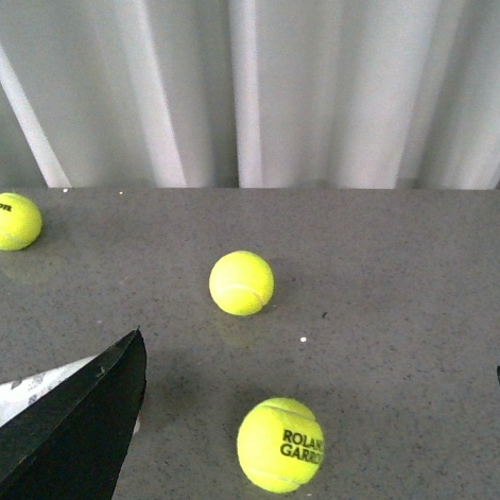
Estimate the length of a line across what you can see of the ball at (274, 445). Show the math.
Real size ≈ 6.6 cm
Opposite edges: (237, 445), (324, 445)
Size in pixels = 324 − 237 = 87 px
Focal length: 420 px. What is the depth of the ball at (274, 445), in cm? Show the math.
Distance = focal length × real size ÷ size in pixels = 420 × 6.6 ÷ 87 = 31.9 cm
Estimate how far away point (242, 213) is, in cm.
58.1
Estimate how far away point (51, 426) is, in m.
0.068
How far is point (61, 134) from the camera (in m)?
0.552
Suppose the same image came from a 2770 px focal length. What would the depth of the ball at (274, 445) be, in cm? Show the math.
Distance = focal length × real size ÷ size in pixels = 2770 × 6.6 ÷ 87 = 210.1 cm
